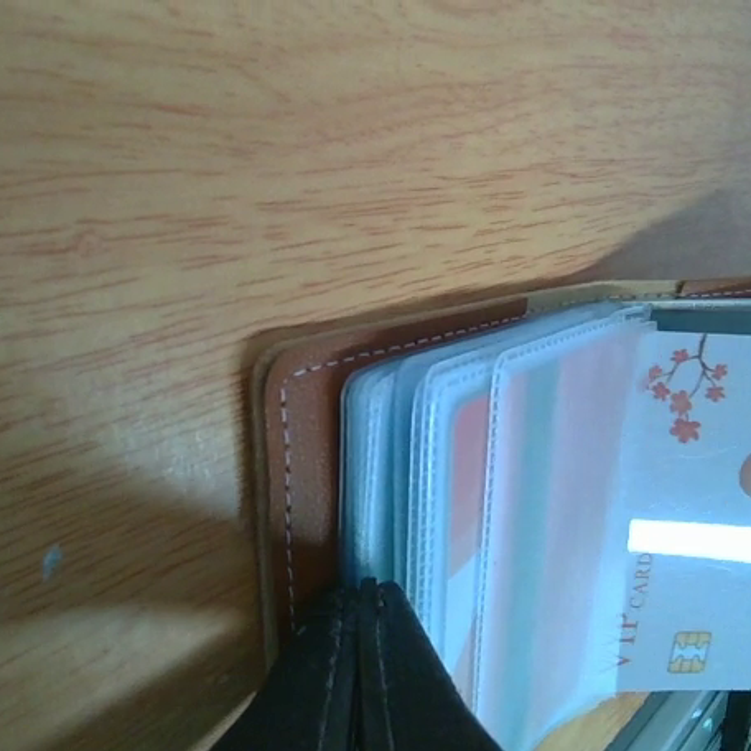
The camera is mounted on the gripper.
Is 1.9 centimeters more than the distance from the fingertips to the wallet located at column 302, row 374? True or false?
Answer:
false
